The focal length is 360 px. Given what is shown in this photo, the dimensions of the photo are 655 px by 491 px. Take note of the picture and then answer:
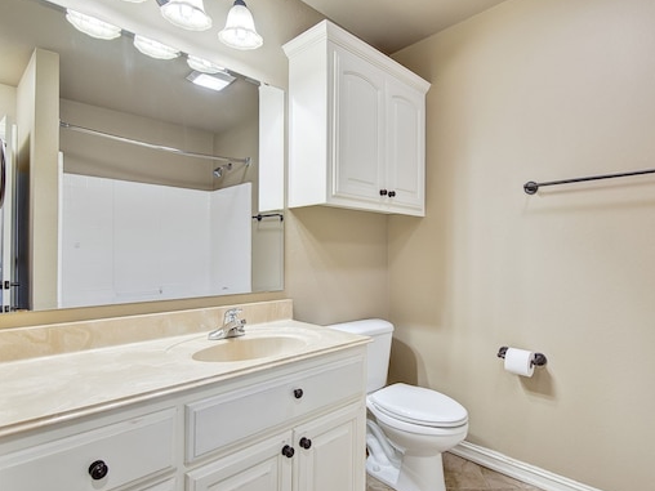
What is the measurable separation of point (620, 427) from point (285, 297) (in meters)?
1.65

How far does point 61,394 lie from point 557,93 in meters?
2.25

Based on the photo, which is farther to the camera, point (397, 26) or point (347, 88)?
point (397, 26)

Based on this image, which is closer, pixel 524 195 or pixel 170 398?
pixel 170 398

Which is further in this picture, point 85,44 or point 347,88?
point 347,88

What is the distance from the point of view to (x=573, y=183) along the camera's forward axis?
168cm

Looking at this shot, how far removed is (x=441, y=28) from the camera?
2.19 m

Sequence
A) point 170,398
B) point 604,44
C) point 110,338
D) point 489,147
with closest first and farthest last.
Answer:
1. point 170,398
2. point 110,338
3. point 604,44
4. point 489,147

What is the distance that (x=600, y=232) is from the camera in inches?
63.0

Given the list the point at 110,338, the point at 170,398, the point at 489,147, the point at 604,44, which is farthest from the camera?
the point at 489,147

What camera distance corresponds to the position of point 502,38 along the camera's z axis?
1.95 metres

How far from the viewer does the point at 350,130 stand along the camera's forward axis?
5.93 ft

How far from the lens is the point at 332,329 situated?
1676 millimetres

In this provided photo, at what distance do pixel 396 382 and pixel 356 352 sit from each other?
116 centimetres

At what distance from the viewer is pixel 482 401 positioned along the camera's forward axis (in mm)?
1967

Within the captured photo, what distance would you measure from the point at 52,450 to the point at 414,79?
87.3 inches

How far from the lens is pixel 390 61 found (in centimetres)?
198

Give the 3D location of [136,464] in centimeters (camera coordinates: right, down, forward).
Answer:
(-46, 53, 89)

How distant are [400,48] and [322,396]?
2244 millimetres

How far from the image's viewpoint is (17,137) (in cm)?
123

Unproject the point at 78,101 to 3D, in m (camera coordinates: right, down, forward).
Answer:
(-0.87, -0.50, 1.34)

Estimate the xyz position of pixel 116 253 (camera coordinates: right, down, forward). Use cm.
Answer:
(-77, 3, 138)

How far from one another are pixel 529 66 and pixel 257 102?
55.1 inches
